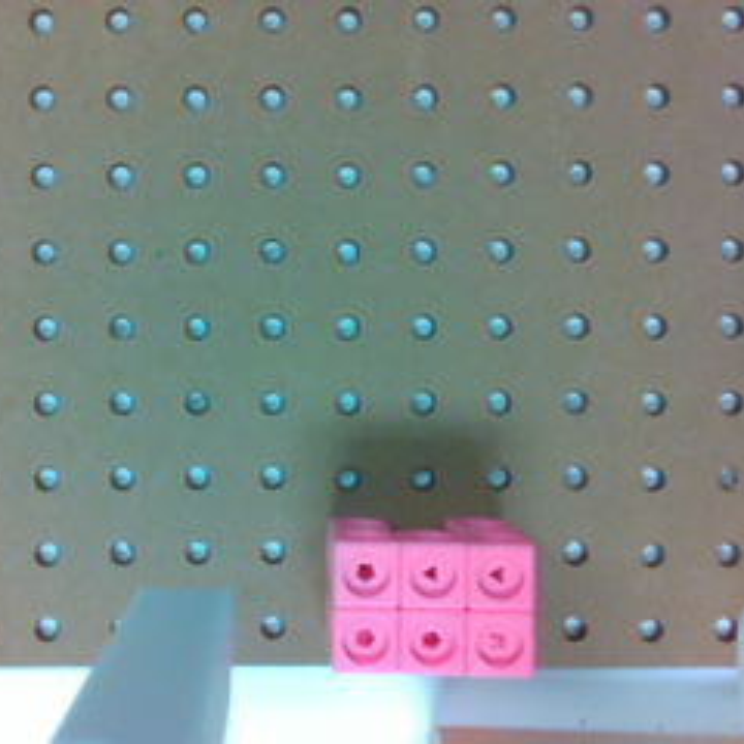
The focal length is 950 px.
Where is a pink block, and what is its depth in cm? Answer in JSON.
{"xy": [500, 637], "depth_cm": 27.5}
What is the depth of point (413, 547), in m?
0.272
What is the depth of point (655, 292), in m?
0.312
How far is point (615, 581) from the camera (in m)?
0.312
